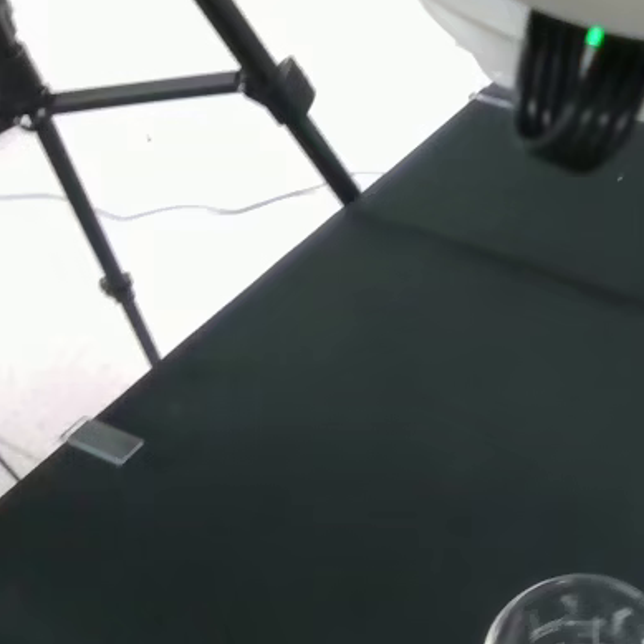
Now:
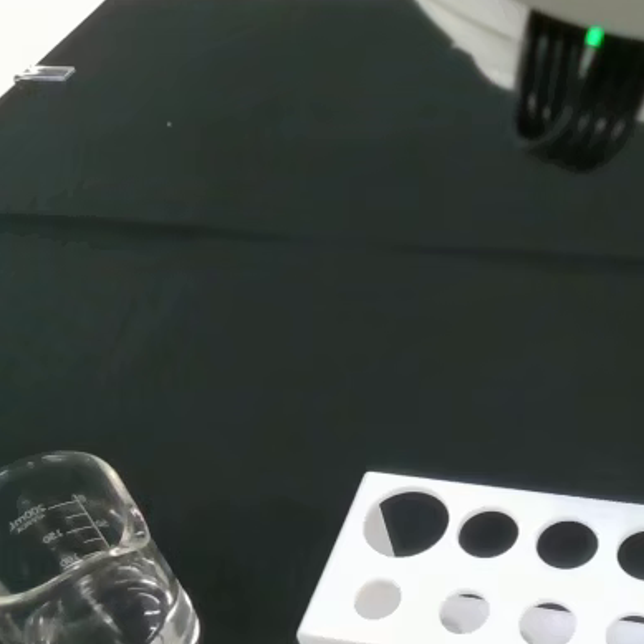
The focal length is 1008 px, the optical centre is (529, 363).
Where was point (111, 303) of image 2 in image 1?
[568, 364]
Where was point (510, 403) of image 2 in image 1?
out of view
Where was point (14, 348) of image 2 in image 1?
[475, 390]
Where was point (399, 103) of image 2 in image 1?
out of view
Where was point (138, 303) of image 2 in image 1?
[595, 371]
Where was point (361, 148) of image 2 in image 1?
out of view
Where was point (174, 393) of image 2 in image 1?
[633, 481]
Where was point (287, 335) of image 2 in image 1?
out of view
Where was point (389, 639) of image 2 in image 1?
out of view
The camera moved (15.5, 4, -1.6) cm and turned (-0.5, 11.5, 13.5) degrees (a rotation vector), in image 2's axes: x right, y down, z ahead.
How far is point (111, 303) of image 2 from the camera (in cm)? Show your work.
In image 1: (568, 364)
Lens distortion: small
With the camera's turn undone = (568, 364) rotated by (0.5, -11.5, -13.5) degrees = (364, 370)
Shift in x = 364 − 111 = 253 px
Pixels from centre = 364 − 529 = -165 px
Depth = (focal length × move right − pixels from centre × move ahead) ÷ shift = (1008 × 15.5 − (-165) × (-1.6)) ÷ 253 = (15624 − 264) ÷ 253 = 15360 ÷ 253 = 60.7 cm
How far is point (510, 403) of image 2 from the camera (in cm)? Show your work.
In image 1: out of view, so can't triangulate
Depth ≈ 52.8 cm
